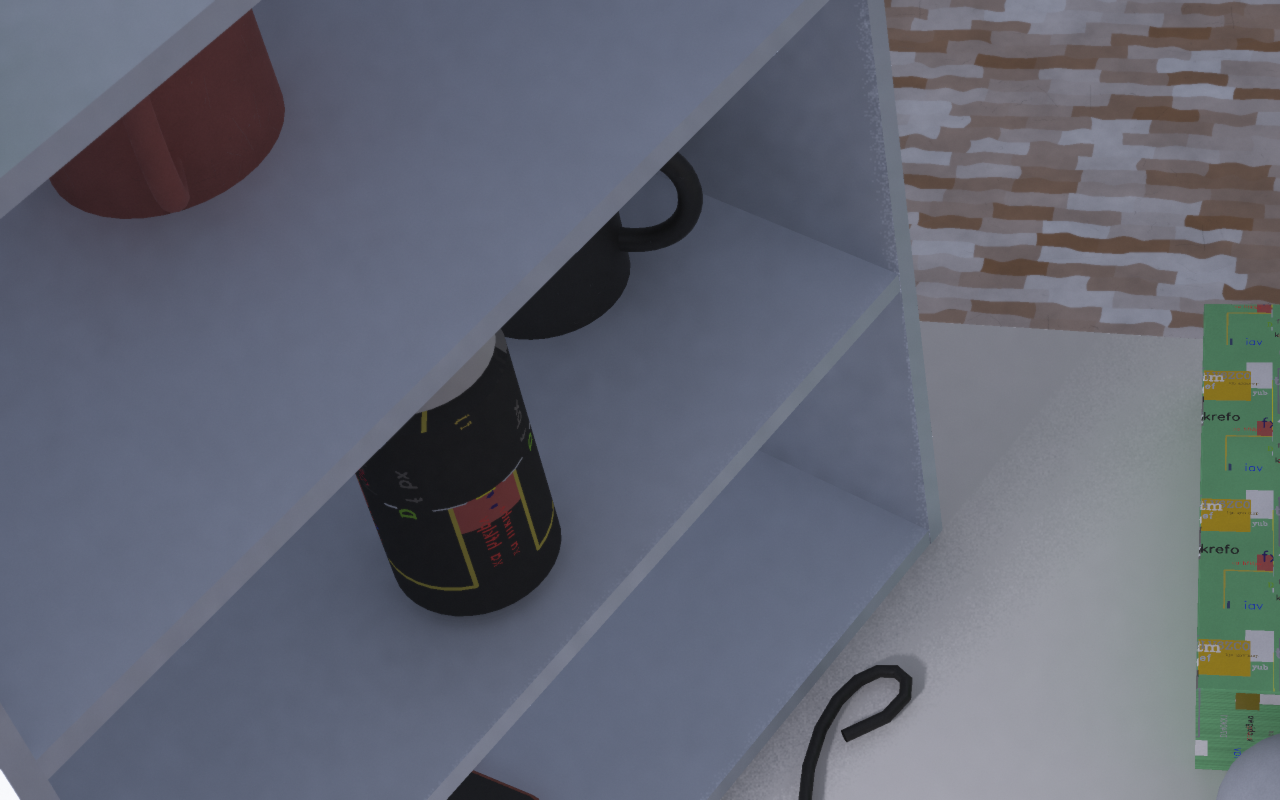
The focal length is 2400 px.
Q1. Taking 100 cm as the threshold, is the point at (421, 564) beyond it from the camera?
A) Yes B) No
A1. B

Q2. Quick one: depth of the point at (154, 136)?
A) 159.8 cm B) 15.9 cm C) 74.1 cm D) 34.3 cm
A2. C

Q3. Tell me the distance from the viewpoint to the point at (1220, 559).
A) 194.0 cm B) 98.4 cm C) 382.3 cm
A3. B

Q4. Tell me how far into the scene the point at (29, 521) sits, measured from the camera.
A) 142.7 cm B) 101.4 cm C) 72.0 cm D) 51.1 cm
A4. C

